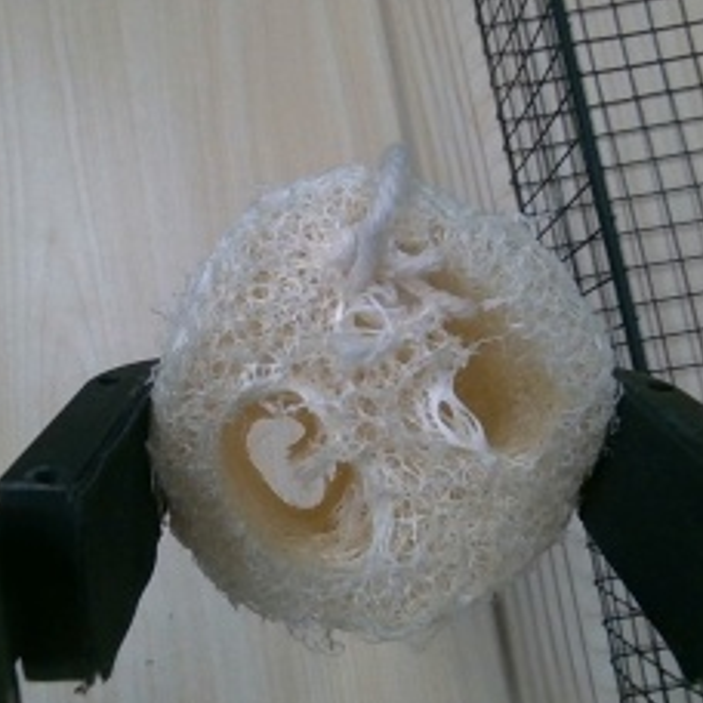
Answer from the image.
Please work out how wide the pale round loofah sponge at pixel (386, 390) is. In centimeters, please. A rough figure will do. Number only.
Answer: 5
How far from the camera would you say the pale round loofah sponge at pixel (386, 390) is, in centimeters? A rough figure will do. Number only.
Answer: 7
